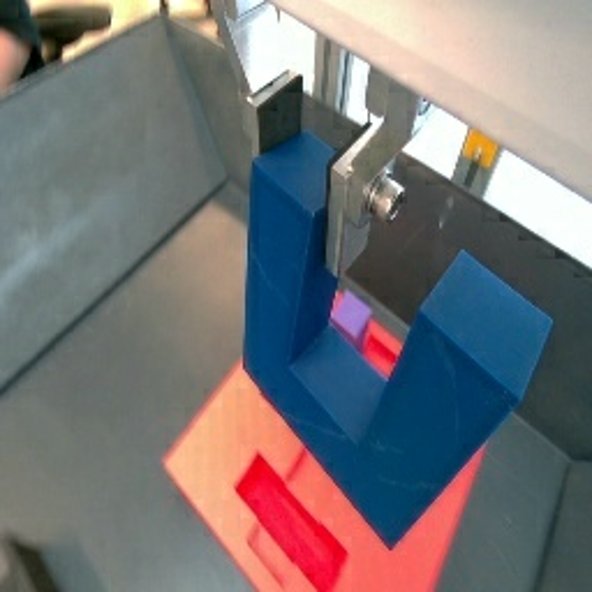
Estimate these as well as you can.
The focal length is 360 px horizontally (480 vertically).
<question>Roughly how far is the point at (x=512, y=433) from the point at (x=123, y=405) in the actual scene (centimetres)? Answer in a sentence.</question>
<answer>A straight line from the point at (x=512, y=433) to the point at (x=123, y=405) would be 44.7 cm long.</answer>
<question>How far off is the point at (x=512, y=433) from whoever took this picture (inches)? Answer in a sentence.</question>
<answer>The z-distance from the camera to the point at (x=512, y=433) is 16.0 in.</answer>
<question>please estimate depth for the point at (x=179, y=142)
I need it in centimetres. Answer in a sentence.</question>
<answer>The point at (x=179, y=142) is at a depth of 54.9 cm.</answer>
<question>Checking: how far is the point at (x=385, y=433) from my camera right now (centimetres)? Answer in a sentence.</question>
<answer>The distance between the lens and the point at (x=385, y=433) is 13.3 cm.</answer>
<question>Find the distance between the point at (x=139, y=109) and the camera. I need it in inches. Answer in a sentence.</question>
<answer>From where the picture was taken, the point at (x=139, y=109) is about 20.5 in away.</answer>
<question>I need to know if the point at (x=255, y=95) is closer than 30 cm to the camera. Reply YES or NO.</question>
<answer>YES</answer>
